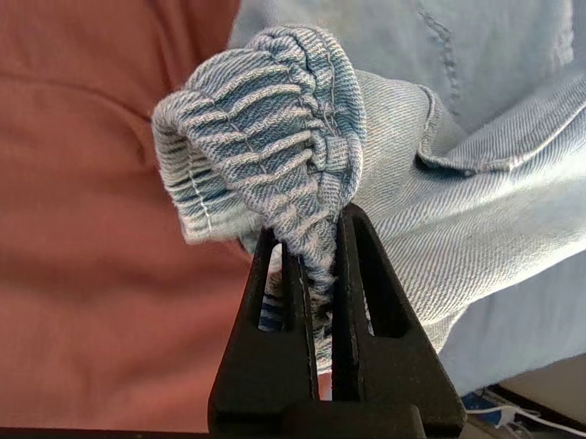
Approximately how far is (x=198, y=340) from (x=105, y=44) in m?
0.183

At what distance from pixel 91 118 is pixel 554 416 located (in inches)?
53.36

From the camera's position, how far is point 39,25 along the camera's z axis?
0.560 feet

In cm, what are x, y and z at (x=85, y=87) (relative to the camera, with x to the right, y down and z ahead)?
(-10.0, -6.3, 18.8)

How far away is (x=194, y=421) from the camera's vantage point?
271 mm

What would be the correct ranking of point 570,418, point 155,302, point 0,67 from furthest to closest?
point 570,418 → point 155,302 → point 0,67

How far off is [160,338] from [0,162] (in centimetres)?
13.4

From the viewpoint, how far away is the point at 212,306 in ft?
0.854

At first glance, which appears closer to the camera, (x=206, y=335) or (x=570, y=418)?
(x=206, y=335)

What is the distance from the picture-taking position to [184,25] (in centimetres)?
20.3

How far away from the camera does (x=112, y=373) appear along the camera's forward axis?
0.234 meters

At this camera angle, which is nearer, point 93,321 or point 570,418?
point 93,321

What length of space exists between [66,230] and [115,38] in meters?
0.101

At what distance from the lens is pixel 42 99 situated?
0.585ft

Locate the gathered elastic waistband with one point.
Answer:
[280, 152]

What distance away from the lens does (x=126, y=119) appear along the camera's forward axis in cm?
20.0

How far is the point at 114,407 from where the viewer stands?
0.237 metres

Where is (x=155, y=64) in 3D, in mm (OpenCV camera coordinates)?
(-71, -80, 203)
